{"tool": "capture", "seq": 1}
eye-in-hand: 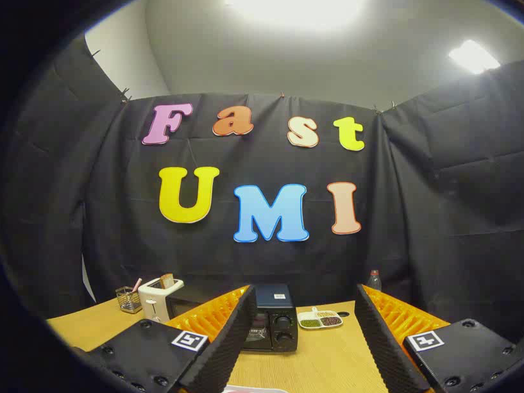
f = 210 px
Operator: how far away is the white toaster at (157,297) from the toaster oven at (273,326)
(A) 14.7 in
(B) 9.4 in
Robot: (A)
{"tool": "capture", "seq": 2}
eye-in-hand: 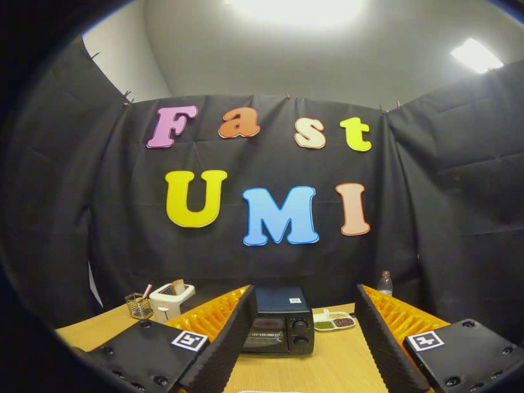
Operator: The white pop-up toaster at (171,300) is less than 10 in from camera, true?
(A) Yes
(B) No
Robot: (B)
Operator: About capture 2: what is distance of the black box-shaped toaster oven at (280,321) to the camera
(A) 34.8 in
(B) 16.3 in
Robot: (B)
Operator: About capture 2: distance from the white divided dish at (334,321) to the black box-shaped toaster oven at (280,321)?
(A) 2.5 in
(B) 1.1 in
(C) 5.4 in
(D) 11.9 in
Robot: (D)
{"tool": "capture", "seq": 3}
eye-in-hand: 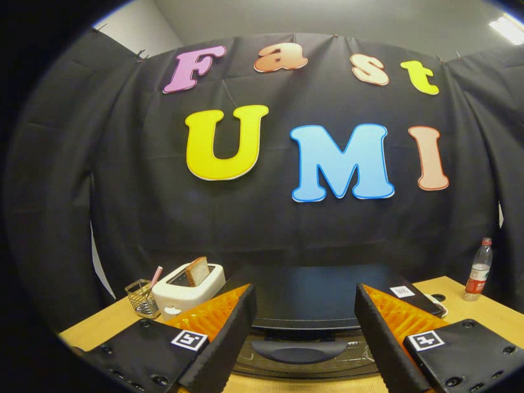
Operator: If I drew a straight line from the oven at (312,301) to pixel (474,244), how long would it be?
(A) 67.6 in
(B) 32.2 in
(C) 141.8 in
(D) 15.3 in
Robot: (B)
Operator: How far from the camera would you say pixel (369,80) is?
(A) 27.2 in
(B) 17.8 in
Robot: (A)
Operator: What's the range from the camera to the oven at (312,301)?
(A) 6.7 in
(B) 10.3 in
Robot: (B)
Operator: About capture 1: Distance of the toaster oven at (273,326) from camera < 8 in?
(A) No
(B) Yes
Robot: (A)
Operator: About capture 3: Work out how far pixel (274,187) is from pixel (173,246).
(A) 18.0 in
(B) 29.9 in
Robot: (A)
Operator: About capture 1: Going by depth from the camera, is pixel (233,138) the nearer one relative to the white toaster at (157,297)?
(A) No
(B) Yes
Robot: (A)
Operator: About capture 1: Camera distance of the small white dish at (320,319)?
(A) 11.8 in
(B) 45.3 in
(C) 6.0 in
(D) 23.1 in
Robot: (D)
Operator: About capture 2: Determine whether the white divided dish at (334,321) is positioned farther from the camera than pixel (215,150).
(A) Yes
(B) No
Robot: (B)
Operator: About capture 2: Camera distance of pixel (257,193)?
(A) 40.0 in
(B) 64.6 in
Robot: (A)
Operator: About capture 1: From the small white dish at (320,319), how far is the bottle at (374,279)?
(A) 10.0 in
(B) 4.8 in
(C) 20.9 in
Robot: (A)
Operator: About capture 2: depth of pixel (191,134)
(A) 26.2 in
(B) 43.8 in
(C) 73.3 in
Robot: (B)
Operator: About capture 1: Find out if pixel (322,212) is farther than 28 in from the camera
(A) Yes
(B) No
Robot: (A)
